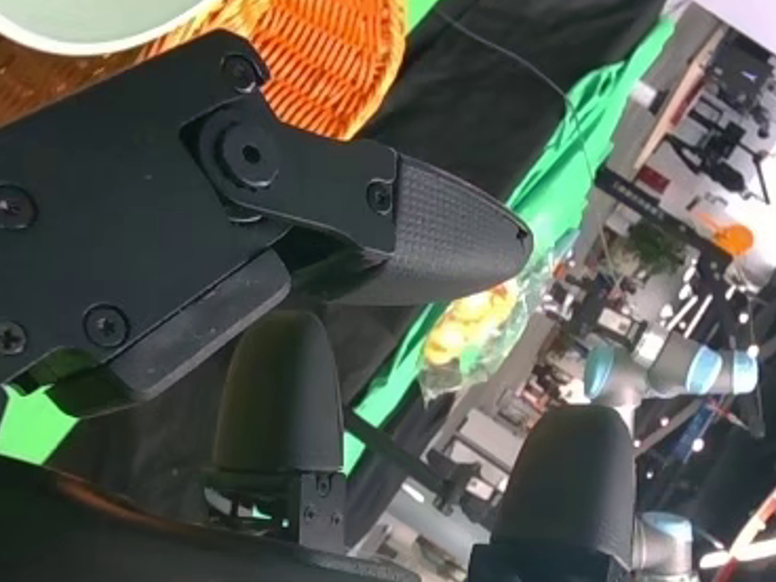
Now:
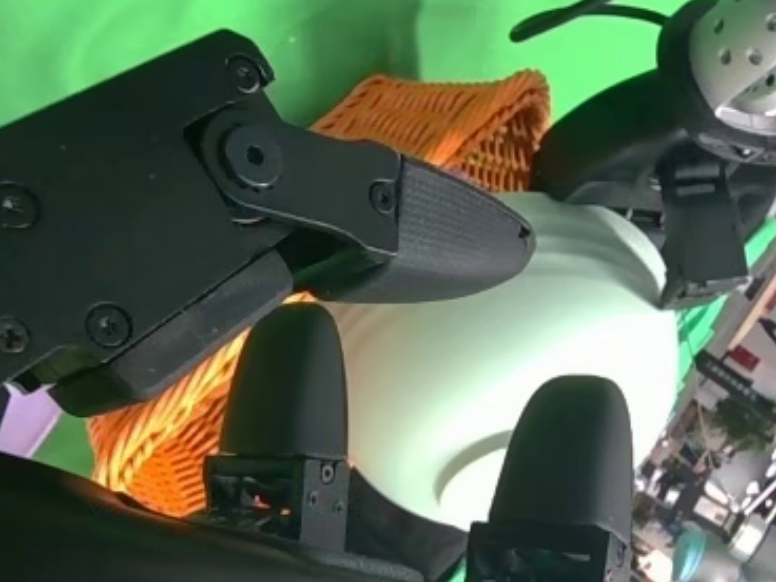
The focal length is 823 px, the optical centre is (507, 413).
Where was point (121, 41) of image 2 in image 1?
out of view
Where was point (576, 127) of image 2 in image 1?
out of view
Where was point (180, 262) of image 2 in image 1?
on the gripper
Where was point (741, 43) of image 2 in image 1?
out of view
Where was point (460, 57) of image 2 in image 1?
out of view
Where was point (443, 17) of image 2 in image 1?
out of view
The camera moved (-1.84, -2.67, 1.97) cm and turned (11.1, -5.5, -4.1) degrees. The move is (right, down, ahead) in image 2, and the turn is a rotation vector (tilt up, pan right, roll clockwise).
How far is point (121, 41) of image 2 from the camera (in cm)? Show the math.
In image 1: out of view, so can't triangulate
Depth by eye ≈ 31.1 cm
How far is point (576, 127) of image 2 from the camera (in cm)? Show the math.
In image 1: out of view, so can't triangulate
Depth by eye ≈ 37.3 cm
